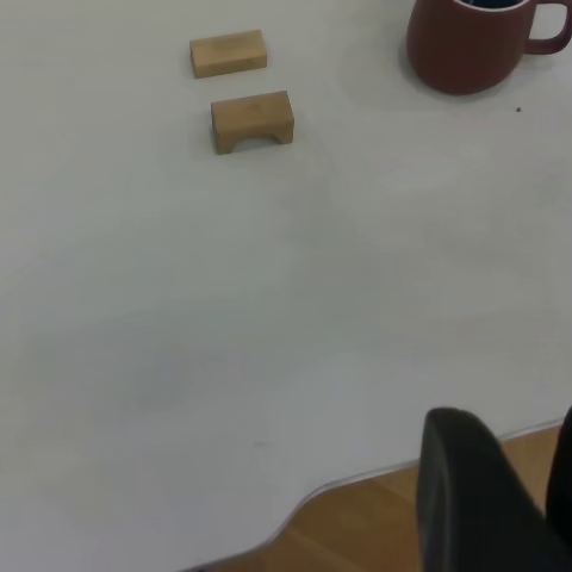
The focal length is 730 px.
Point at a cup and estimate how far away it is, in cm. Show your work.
Location: (467, 47)
Endpoints: (406, 47), (565, 47)
Size in pixels = 565 - 406 = 159 px
Physical size: about 12.7 cm
Depth = focal length * physical size / size in pixels = 730 * 12.7 / 159 = 58.3 cm
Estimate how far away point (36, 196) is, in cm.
56.7
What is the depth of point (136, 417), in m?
0.487
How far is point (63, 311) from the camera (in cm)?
52.2
